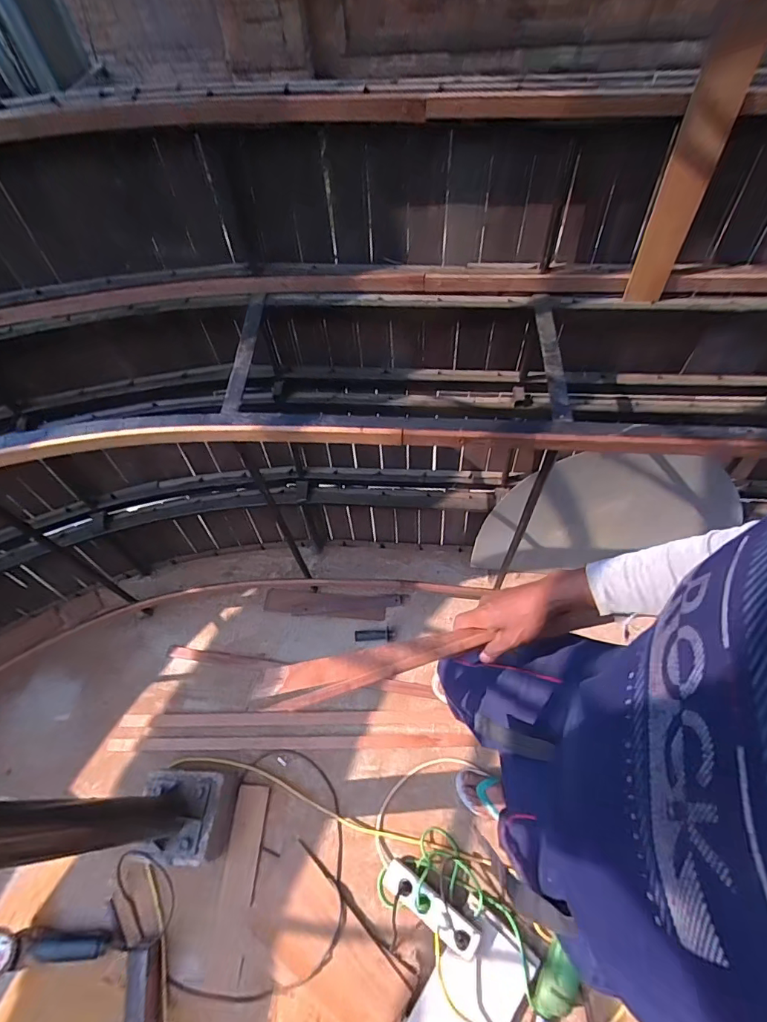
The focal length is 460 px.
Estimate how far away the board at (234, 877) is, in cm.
113.3
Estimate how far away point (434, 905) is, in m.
1.032
